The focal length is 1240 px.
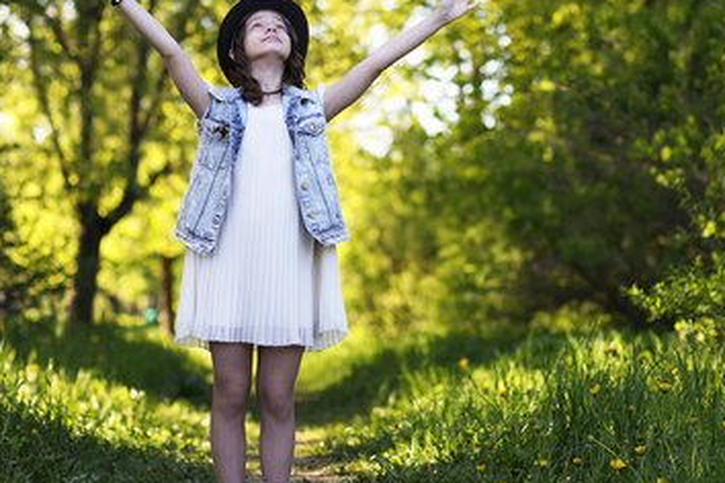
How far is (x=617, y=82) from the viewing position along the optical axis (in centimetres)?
1073

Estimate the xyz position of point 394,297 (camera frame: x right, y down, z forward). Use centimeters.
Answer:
(56, 99, 2180)

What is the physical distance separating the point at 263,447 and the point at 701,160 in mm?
6072

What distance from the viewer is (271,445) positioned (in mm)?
4948

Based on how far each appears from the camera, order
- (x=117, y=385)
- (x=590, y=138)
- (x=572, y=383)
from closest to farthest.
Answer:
(x=572, y=383), (x=117, y=385), (x=590, y=138)

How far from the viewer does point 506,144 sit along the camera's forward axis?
12466 millimetres

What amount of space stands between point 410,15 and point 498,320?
144 inches

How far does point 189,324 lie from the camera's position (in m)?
4.84

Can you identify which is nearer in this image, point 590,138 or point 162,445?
point 162,445

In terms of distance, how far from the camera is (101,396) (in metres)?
8.70

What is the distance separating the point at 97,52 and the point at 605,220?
20.1ft

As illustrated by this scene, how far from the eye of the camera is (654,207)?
11.5 metres

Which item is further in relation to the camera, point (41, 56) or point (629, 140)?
point (41, 56)

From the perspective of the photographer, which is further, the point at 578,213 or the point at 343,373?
the point at 343,373

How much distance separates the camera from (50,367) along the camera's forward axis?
7.92 m

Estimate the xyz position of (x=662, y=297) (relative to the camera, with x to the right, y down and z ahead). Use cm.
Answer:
(188, 35, 777)

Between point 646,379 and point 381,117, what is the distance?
1151cm

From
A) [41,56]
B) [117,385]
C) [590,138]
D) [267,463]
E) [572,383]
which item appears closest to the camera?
[267,463]

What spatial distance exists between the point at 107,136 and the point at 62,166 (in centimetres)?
107

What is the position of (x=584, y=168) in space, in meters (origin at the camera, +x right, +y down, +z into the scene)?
(2.14, -0.70, 11.95)

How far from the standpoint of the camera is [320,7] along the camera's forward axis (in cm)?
1614

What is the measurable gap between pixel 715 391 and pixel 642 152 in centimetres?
410

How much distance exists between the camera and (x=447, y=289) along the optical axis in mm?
15194
